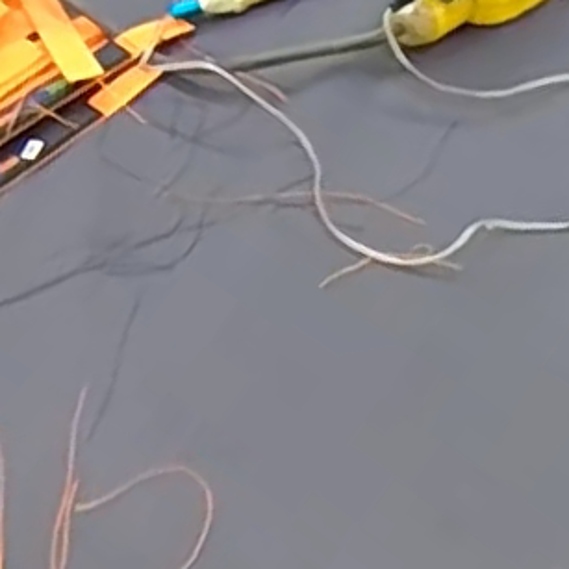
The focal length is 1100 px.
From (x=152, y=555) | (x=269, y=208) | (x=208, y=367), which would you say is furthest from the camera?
(x=269, y=208)

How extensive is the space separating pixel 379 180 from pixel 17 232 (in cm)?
18.3

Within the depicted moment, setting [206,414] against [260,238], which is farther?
[260,238]

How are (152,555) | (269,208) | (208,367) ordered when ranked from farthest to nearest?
(269,208)
(208,367)
(152,555)

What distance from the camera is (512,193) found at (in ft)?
1.763

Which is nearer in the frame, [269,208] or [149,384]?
[149,384]

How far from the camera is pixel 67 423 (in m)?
0.482

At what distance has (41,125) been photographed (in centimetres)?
59.9

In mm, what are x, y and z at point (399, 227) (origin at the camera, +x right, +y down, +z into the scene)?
(57, -28, 536)

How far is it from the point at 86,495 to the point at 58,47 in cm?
27.8

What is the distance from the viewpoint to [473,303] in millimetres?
501

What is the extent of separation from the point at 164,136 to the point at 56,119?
0.196 ft

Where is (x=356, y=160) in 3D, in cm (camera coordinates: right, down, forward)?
(3.7, -6.4, 56.1)

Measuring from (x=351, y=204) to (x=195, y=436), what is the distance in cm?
14.7

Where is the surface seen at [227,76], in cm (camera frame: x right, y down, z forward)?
(-3.1, -11.2, 59.5)

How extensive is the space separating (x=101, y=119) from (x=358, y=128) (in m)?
0.143

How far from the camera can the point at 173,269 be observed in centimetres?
53.4

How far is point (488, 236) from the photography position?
524mm

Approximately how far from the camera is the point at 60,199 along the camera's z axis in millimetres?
570

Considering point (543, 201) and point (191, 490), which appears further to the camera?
point (543, 201)

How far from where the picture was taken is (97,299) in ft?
1.717

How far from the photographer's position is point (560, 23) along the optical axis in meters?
0.614

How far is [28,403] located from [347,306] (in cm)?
14.9
